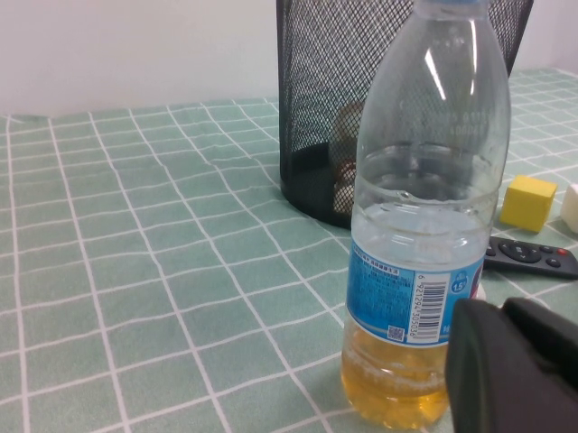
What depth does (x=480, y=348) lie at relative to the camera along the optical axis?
9.0cm

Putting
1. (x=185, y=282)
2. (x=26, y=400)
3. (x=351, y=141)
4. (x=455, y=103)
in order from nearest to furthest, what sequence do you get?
1. (x=455, y=103)
2. (x=26, y=400)
3. (x=185, y=282)
4. (x=351, y=141)

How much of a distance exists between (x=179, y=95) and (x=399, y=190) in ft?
1.899

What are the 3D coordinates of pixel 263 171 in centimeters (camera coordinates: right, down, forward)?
(-2.3, -5.3, 55.8)

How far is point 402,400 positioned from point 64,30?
1.902 ft

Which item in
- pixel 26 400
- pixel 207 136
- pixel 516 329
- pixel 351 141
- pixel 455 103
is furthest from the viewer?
pixel 207 136

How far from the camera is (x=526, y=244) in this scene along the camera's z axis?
0.434 m

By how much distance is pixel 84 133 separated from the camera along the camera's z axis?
2.054ft

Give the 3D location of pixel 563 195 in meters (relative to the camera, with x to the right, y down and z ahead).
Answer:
(0.275, -0.028, 0.544)

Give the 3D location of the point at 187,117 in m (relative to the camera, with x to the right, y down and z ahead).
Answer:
(-0.124, -0.134, 0.688)

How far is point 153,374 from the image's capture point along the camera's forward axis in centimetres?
31.1

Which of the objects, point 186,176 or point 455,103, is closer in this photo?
point 455,103

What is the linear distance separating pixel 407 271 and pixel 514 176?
1.343 feet

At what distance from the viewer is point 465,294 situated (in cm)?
23.6

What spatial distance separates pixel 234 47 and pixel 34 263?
17.86 inches

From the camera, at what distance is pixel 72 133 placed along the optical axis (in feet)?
2.050

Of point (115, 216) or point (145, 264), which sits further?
point (115, 216)

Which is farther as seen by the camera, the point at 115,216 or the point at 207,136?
the point at 207,136

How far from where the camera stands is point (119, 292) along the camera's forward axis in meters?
0.374

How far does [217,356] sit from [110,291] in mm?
99

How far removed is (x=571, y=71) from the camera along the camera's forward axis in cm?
103.7

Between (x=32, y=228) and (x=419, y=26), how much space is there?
1.163ft

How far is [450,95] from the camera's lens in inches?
8.02
